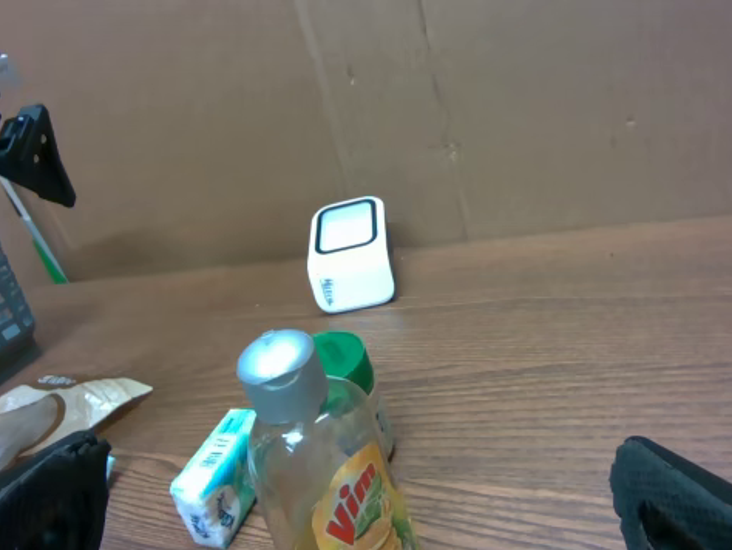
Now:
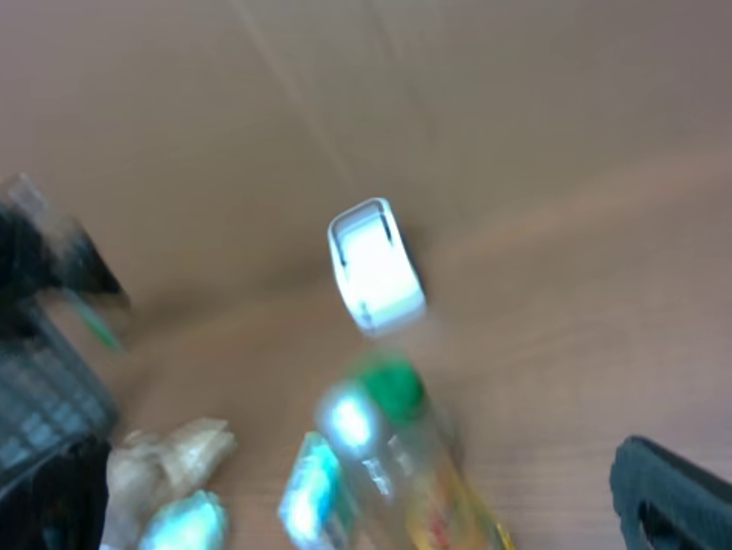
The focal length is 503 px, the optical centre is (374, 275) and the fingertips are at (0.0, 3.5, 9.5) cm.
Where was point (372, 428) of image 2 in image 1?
[299, 365]
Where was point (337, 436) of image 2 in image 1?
[253, 369]
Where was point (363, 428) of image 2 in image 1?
[288, 361]
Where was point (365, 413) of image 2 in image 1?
[294, 347]
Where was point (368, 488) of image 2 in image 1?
[277, 453]
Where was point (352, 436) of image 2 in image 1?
[272, 368]
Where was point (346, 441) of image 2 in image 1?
[262, 373]
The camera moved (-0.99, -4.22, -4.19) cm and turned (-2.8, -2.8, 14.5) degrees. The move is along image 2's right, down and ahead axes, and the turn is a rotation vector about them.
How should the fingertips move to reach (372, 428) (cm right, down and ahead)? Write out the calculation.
Match in image 1: (299, 365)
Lens distortion: small
Without the rotation = (299, 365) rotated by (2.8, 2.8, -14.5) degrees = (346, 352)
Parallax in y = 352 - 428 = -76 px
Pixels from centre = 352 - 275 = 77 px
Depth = (focal length * move down - pixels from centre * move ahead) / parallax = (503 * (-4.22) - 77 * (-4.19)) / (-76) = (-2122.66 - (-322.63)) / (-76) = -1800.03 / (-76) = 23.7 cm
Right of the camera = (x - centre x) * depth / focal length = (372 - 374) * 23.7 / 503 = -0.1 cm
Down from the camera = (y - centre y) * depth / focal length = (428 - 275) * 23.7 / 503 = 7.2 cm
Offset = (right, down, depth) - fingertips = (-0.1, 7.2, 23.7) - (0.0, 3.5, 9.5) = (-0.1, 3.7, 14.2) cm
Between the fingers? no
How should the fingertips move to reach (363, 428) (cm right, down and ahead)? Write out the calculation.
Match in image 1: (288, 361)
Lens distortion: small
Without the rotation = (288, 361) rotated by (2.8, 2.8, -14.5) degrees = (334, 351)
Parallax in y = 351 - 428 = -77 px
Pixels from centre = 351 - 275 = 76 px
Depth = (focal length * move down - pixels from centre * move ahead) / parallax = (503 * (-4.22) - 76 * (-4.19)) / (-77) = (-2122.66 - (-318.44)) / (-77) = -1804.22 / (-77) = 23.4 cm
Right of the camera = (x - centre x) * depth / focal length = (363 - 374) * 23.4 / 503 = -0.5 cm
Down from the camera = (y - centre y) * depth / focal length = (428 - 275) * 23.4 / 503 = 7.1 cm
Offset = (right, down, depth) - fingertips = (-0.5, 7.1, 23.4) - (0.0, 3.5, 9.5) = (-0.5, 3.6, 13.9) cm
Between the fingers? no
